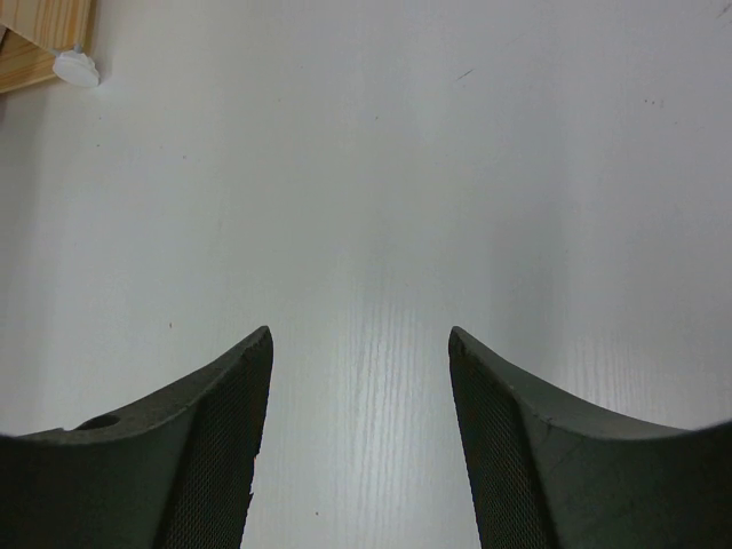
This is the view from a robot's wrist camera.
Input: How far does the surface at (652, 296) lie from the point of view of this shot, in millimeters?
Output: 228 millimeters.
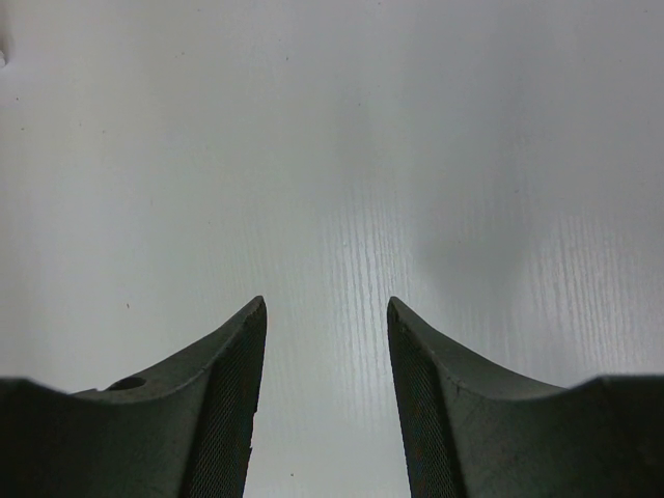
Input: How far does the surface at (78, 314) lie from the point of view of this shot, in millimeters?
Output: 348 millimeters.
